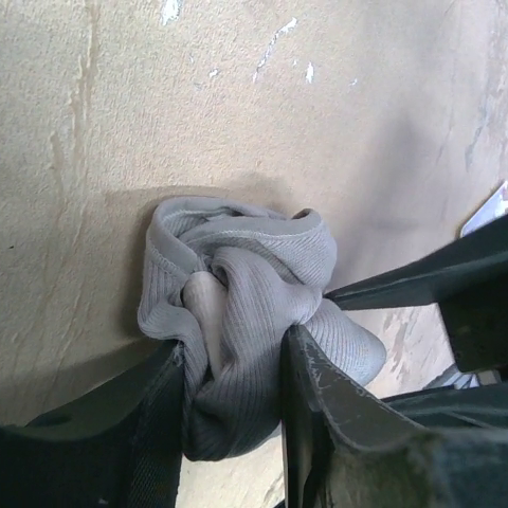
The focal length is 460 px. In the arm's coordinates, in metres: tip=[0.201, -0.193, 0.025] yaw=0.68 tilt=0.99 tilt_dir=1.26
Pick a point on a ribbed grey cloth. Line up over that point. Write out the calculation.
Ribbed grey cloth: at (265, 251)
Where the gripper would land: (194, 313)
Gap right in the picture ≈ 0.011 m
Gap up in the picture ≈ 0.026 m
Picture right, in the arm's axes = (cos(yaw), sin(yaw)) = (cos(0.68), sin(0.68)) = (0.778, 0.629)
Picture up, in the arm's axes = (-sin(yaw), cos(yaw)) = (-0.629, 0.778)
Move = gap right · picture right + gap up · picture up = 0.011 · (0.778, 0.629) + 0.026 · (-0.629, 0.778) = (-0.008, 0.027) m
Goal = tip + move = (0.201, -0.193) + (-0.008, 0.027) = (0.193, -0.166) m
Length of the move = √((-0.008)² + 0.027²) = 0.028 m
Lined up to begin with (within 0.02 m)? 0.028 ≥ 0.02, so no
